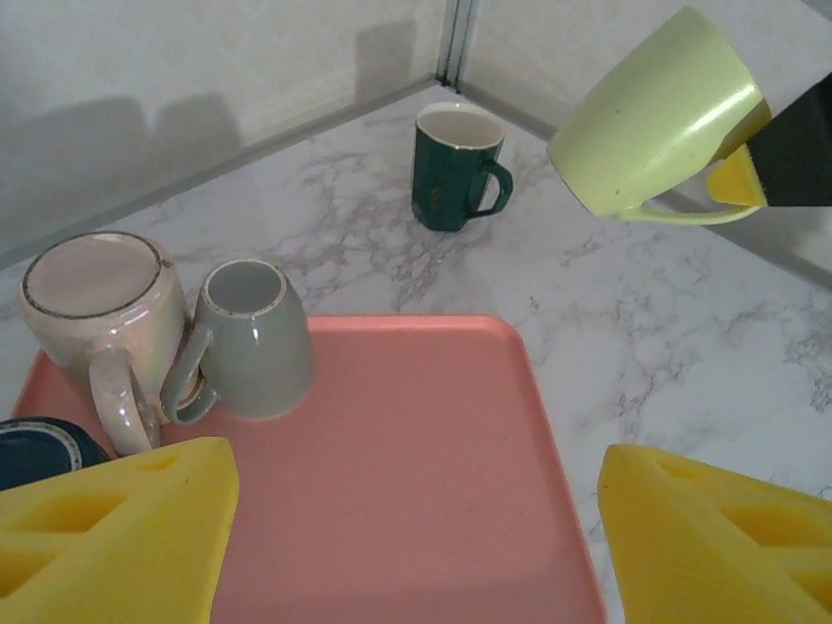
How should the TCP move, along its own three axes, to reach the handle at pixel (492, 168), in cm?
right: 6.2 / down: 4.3 / forward: 39.6
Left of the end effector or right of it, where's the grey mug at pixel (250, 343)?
left
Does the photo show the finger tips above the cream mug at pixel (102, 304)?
No
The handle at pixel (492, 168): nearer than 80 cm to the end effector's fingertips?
Yes
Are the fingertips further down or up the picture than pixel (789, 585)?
Up
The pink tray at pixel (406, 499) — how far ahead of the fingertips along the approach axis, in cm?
17.2
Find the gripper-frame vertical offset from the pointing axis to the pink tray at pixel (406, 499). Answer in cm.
down: 21.4
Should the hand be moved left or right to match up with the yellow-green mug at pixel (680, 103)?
right
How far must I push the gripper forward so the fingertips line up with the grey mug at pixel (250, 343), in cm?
19.6
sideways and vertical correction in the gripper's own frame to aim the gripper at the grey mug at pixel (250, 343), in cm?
left: 10.7 / down: 10.3
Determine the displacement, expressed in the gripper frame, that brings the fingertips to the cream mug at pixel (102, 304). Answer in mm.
left: 179 / down: 64 / forward: 176
